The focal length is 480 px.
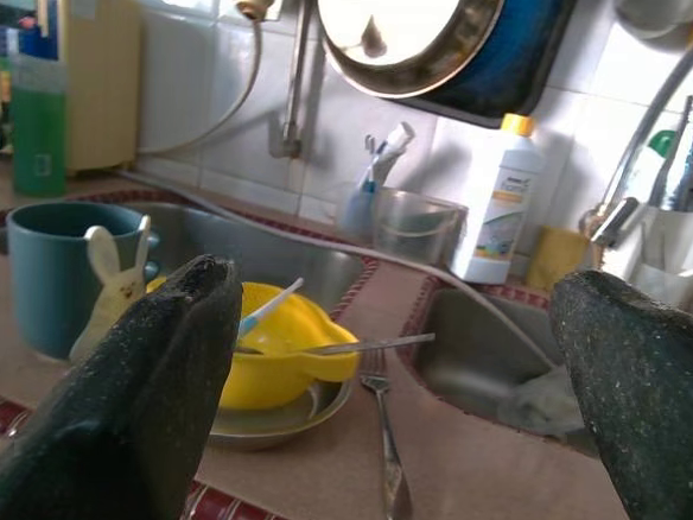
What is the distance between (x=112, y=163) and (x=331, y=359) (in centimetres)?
66.1

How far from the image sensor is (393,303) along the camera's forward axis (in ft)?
1.76

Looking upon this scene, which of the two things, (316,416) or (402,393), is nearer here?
(316,416)

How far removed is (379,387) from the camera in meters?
0.37

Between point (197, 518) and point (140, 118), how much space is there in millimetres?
765

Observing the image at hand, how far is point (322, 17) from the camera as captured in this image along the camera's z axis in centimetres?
65.8

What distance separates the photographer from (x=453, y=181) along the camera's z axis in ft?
2.36

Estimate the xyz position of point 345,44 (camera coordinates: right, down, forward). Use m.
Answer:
(-0.001, -0.295, 0.651)

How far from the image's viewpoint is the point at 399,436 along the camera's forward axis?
12.72 inches

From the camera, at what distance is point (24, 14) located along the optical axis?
65.0 cm

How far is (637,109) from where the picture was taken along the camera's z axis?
0.62 meters

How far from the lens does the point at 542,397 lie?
23.32 inches

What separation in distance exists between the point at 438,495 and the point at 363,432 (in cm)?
6.3

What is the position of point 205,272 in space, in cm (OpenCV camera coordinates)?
(-2.6, 0.2, 8.8)

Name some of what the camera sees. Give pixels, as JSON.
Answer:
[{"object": "bowl", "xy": [279, 348]}]

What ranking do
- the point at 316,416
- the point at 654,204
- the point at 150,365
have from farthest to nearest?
1. the point at 654,204
2. the point at 316,416
3. the point at 150,365

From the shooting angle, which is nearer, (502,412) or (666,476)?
(666,476)
